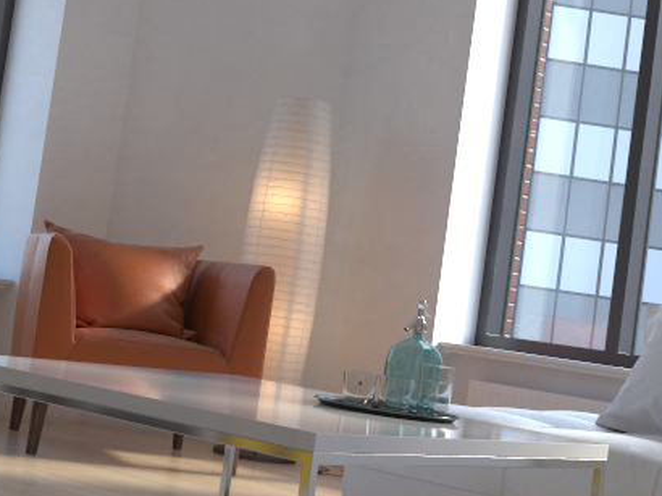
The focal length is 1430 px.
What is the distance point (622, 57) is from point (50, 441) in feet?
9.68

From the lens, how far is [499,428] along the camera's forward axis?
327 centimetres

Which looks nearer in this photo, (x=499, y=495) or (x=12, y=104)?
(x=499, y=495)

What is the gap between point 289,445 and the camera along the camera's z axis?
244 cm

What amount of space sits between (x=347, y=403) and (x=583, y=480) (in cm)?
85

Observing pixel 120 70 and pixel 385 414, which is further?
pixel 120 70

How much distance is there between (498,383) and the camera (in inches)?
241

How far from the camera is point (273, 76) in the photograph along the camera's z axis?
659cm

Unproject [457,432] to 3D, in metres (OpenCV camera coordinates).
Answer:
(0.25, 0.37, 2.95)

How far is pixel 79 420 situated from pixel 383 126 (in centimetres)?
190

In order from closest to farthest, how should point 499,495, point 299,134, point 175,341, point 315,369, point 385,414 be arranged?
1. point 385,414
2. point 499,495
3. point 175,341
4. point 299,134
5. point 315,369

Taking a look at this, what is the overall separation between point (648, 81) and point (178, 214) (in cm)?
213

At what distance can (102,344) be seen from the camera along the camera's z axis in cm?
514

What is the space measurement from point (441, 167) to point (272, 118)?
2.51 ft

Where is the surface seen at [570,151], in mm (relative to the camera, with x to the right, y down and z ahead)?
(1056, -431, 6439)

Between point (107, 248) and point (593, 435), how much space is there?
238cm

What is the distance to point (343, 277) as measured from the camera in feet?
21.4

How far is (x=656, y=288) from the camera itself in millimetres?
6128

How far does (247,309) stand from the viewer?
5334mm

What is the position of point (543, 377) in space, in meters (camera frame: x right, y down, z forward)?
(0.87, 0.53, 6.04)

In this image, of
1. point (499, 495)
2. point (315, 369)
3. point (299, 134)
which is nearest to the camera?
point (499, 495)

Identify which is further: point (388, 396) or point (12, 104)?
point (12, 104)

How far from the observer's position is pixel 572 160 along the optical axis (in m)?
6.43
